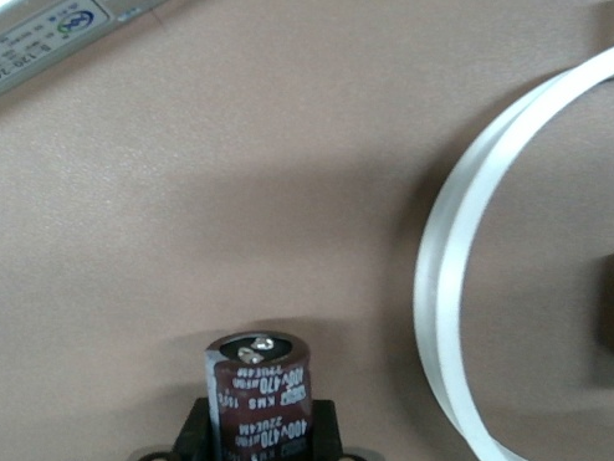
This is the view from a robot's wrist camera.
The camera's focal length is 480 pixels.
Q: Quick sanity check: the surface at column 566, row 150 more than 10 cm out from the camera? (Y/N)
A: Y
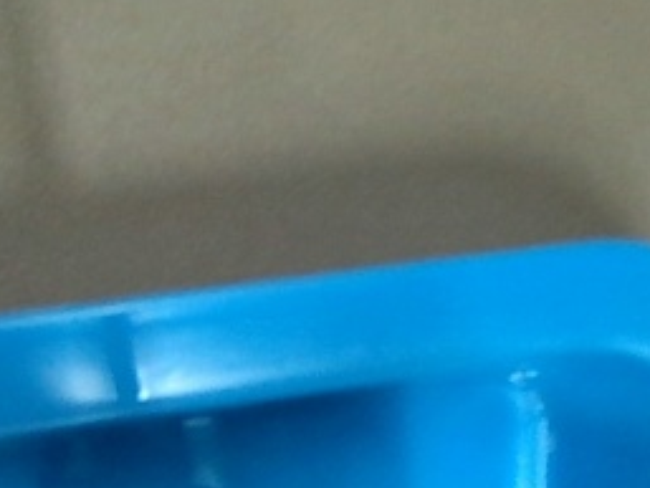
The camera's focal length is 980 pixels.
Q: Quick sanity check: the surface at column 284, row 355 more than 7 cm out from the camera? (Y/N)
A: Y
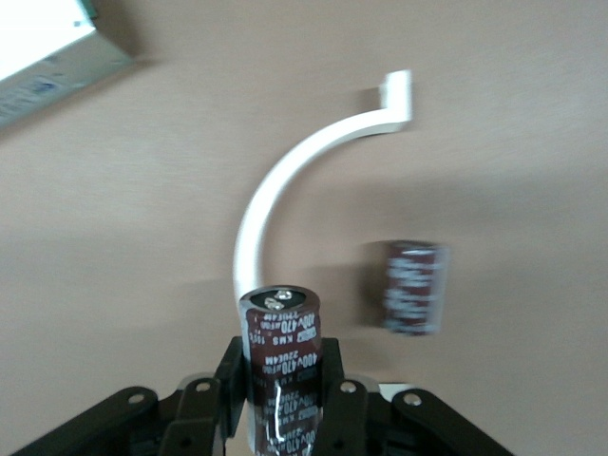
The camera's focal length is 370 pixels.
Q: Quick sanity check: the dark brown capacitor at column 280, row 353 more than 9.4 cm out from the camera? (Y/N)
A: Y
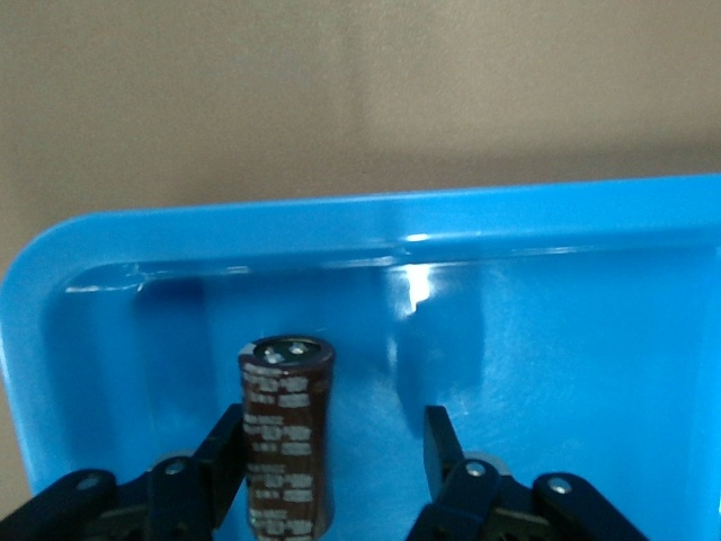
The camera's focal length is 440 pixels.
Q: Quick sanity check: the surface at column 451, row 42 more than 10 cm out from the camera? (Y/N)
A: Y
